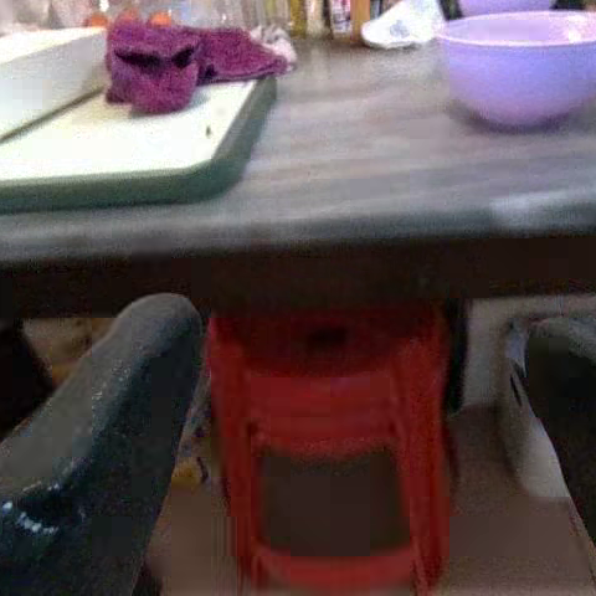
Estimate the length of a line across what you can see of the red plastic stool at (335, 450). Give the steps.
Real size ≈ 28.9 cm
Edges: (222, 452), (443, 450)
Size in pixels = √((443 − 222)² + (452 − 450)²) = 221 px
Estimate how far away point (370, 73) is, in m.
0.563
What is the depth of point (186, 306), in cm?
9.5
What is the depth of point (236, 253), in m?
0.289
